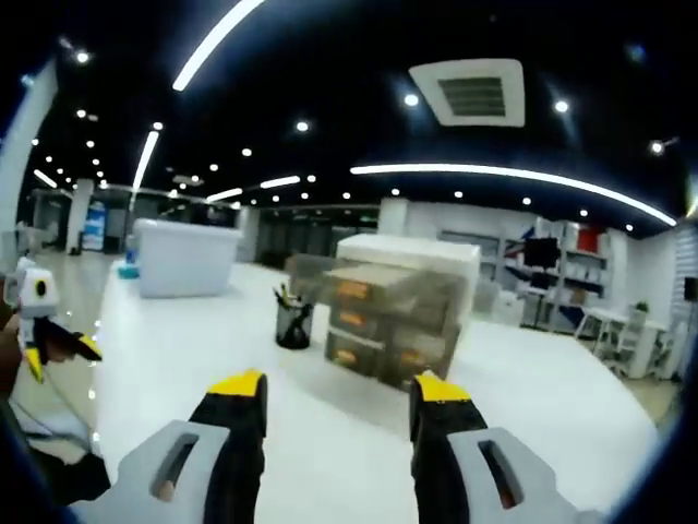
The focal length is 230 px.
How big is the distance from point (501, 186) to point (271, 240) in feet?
19.102

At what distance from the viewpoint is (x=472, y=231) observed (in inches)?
177.05

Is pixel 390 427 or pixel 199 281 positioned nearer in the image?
pixel 390 427

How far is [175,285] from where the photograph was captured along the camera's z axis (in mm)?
604

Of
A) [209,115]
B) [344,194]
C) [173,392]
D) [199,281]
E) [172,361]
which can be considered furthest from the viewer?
[344,194]

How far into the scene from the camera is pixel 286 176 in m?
5.046

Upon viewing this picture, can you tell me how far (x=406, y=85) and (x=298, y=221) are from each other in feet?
15.040

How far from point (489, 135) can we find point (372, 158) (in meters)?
2.123

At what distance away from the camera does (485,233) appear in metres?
4.363

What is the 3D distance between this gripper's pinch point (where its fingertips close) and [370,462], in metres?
0.156

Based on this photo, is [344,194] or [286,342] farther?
[344,194]

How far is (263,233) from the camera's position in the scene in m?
6.256

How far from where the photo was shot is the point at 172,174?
184.91 inches

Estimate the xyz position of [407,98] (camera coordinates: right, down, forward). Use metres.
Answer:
(0.637, -1.684, 1.755)

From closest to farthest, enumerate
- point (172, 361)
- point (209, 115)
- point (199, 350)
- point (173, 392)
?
point (173, 392)
point (172, 361)
point (199, 350)
point (209, 115)

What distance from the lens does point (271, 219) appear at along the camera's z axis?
618.4 centimetres

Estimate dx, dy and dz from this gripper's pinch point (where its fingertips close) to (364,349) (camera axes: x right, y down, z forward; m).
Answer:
(0.025, 0.077, 0.239)

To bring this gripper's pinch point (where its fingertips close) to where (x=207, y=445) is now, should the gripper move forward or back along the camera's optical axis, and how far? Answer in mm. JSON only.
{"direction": "back", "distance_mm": 84}

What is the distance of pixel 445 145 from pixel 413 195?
2.355 metres

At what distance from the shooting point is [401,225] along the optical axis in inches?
210.44

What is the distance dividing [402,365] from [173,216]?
733.3 cm

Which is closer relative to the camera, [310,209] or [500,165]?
[500,165]

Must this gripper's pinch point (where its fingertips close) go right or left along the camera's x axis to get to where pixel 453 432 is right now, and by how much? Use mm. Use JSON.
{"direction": "right", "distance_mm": 26}

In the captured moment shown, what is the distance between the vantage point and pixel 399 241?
0.419 meters

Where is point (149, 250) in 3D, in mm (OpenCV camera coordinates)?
(-576, -58, 513)

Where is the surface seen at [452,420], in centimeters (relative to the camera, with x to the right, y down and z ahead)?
(4.0, 5.5, 6.4)

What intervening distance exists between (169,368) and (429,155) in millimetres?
3961
